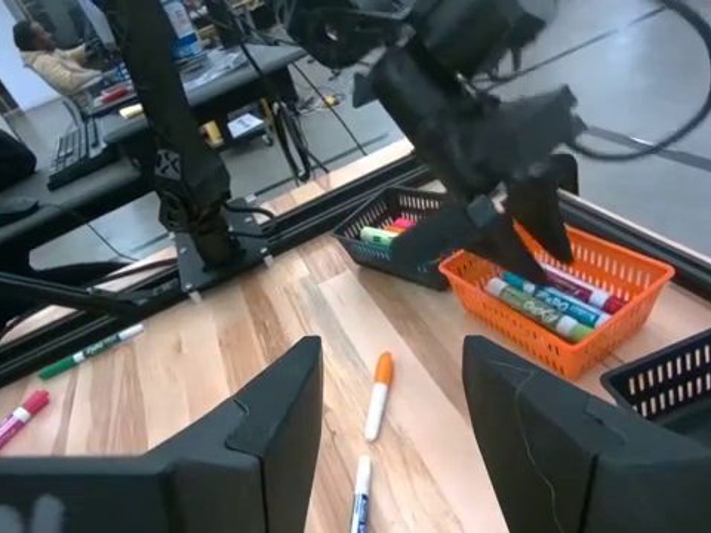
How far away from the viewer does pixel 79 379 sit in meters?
0.566

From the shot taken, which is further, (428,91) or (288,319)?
(288,319)

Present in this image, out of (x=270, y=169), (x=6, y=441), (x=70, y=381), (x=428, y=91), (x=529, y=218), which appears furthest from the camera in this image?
(x=270, y=169)

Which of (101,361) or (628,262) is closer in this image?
(628,262)

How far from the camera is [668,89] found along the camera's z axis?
2.520m

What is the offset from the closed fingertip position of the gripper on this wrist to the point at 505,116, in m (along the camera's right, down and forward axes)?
(0.091, -0.118, 0.209)

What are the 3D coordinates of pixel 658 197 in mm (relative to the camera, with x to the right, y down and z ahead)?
(1181, -269, 1878)

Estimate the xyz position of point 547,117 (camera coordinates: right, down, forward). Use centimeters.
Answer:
(12.2, -9.5, 30.7)

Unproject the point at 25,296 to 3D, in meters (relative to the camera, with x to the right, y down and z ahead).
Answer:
(-0.391, 0.036, 0.557)

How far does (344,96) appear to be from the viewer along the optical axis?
3831mm

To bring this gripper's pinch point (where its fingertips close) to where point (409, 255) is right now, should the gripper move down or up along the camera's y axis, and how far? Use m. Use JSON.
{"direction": "up", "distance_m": 0.027}

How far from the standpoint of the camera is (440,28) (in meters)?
0.313

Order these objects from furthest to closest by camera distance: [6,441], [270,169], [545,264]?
[270,169] → [6,441] → [545,264]

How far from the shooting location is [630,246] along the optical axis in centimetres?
45.3

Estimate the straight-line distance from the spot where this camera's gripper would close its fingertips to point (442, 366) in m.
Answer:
0.330

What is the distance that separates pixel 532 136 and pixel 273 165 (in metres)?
2.991

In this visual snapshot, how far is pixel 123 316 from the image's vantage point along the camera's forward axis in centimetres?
61.6

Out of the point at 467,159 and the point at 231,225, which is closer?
the point at 467,159

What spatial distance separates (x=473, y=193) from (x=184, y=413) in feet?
1.133

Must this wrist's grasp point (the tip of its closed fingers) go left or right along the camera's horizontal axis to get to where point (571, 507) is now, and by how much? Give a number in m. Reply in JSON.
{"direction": "right", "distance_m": 0.021}

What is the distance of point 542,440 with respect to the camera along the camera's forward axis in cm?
7.2

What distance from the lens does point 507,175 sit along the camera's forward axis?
1.094 ft

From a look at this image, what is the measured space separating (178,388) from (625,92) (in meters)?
2.911

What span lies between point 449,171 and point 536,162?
60mm

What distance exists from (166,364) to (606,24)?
4.134 metres

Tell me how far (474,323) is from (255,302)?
269mm

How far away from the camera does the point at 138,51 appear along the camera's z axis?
1.531 feet
